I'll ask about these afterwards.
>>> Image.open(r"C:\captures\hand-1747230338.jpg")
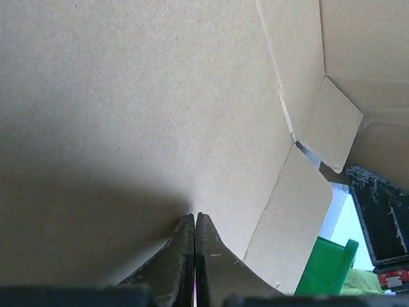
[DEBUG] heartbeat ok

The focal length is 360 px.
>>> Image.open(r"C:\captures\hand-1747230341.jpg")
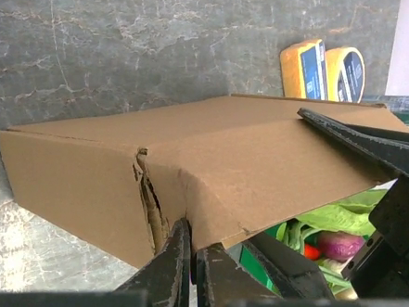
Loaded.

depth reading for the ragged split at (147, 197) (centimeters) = 15.2
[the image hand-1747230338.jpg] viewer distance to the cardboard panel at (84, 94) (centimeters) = 8.7
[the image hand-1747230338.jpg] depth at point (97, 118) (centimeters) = 9.3
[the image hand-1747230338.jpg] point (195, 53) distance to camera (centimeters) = 12.1
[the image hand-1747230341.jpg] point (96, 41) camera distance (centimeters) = 32.0
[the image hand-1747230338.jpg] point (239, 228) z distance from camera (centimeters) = 21.2
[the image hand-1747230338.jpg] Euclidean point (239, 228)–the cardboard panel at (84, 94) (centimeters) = 14.6
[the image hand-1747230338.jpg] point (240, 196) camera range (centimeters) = 19.7
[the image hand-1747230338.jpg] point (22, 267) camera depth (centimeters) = 8.5
